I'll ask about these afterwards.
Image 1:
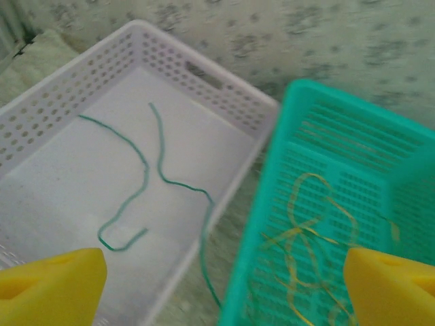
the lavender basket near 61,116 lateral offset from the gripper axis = Left: 218 mm
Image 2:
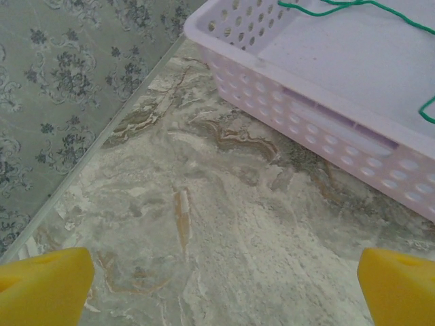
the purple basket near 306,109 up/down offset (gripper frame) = Up: 32 mm
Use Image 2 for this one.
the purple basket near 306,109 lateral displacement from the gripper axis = Right: 49 mm
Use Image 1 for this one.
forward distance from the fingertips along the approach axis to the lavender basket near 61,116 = 276 mm
